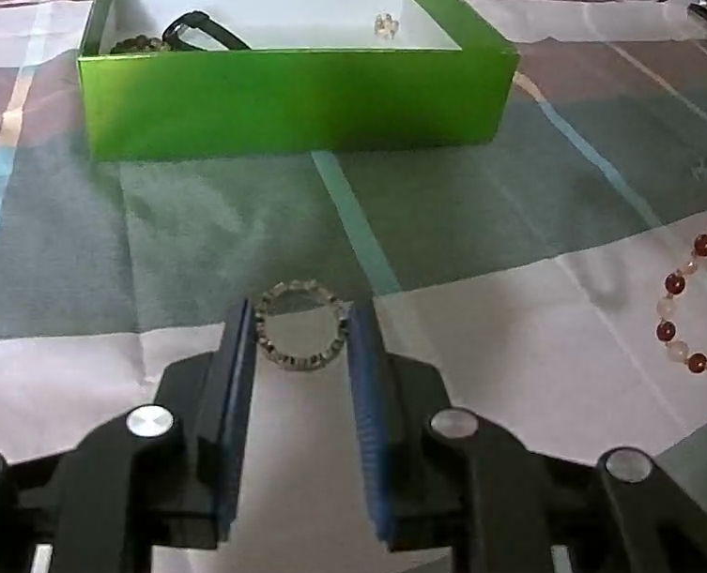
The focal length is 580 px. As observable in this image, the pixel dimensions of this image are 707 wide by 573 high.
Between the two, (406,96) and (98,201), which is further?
(406,96)

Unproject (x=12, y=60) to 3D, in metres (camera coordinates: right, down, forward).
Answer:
(-0.280, -0.176, 0.387)

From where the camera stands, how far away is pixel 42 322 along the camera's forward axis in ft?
0.789

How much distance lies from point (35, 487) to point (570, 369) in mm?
250

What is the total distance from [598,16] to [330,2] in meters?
0.394

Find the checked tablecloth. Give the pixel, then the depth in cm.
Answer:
[17,248], 26.5 cm

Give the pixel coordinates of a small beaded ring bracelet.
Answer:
(300, 339)

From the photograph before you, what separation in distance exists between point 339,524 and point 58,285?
171 millimetres

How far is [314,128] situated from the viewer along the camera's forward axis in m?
0.345

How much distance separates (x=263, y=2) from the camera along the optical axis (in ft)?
1.486

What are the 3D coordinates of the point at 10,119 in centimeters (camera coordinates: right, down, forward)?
(-23.6, -10.7, 33.5)

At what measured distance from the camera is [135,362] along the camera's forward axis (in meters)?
0.238

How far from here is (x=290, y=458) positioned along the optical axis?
8.78 inches

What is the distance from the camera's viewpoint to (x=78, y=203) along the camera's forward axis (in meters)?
0.295

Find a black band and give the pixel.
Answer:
[206, 26]

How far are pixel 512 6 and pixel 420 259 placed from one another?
0.456m

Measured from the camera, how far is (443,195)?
13.78 inches

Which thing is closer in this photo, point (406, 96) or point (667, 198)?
point (406, 96)

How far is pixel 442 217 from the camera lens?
33.6 cm

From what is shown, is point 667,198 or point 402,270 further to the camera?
point 667,198

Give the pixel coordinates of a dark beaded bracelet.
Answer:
(136,42)

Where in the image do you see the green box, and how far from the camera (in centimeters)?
(299, 110), 33.0 centimeters
